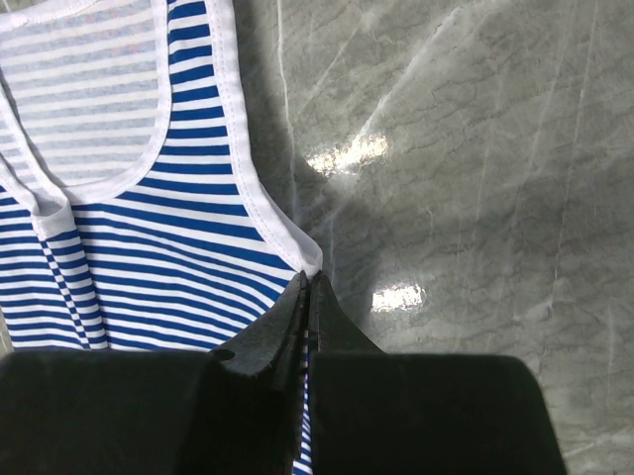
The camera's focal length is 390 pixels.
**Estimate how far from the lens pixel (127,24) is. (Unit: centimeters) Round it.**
~20 centimeters

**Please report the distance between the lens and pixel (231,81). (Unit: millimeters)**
~180 millimeters

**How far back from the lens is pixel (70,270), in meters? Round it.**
~0.24 meters

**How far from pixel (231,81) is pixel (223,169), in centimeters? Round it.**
~4 centimeters

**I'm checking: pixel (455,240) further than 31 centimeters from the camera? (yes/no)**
no

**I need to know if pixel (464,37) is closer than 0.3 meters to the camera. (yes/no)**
yes

